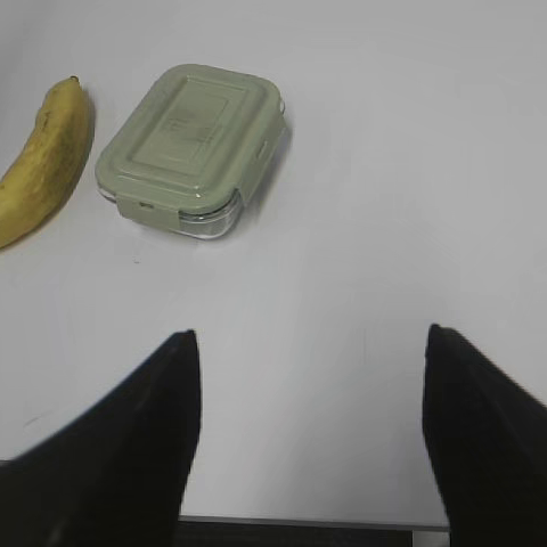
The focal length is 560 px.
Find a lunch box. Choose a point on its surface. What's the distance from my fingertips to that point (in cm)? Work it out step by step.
Where the fingertips would meet: pixel (311, 369), depth: about 12.1 cm
Lunch box: pixel (193, 150), depth: about 39.2 cm
Forward = object depth - fingertip depth = 39.2 - 12.1 = 27.1 cm
Right of the fingertips: about -8.6 cm
Down from the fingertips: about -9.6 cm
Distance = sqrt(forward^2 + right^2 + down^2) = sqrt(27.1^2 + (-8.6)^2 + (-9.6)^2) = 30.0 cm
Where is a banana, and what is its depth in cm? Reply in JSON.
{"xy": [29, 171], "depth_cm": 41.0}
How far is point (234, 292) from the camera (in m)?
0.40
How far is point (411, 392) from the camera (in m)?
0.35
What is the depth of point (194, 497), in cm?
32.0
